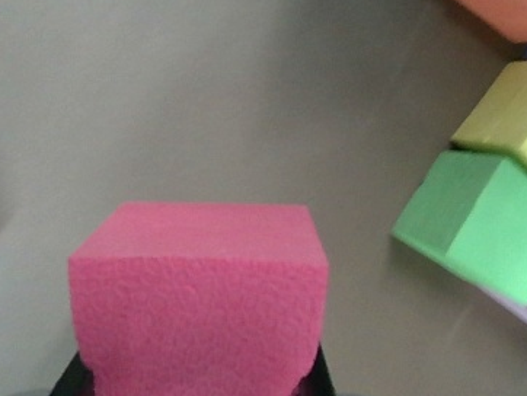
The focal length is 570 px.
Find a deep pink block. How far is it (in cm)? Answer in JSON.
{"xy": [198, 297], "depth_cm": 12.5}
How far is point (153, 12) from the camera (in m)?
0.303
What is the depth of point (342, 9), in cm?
32.2
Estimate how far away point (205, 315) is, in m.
0.126
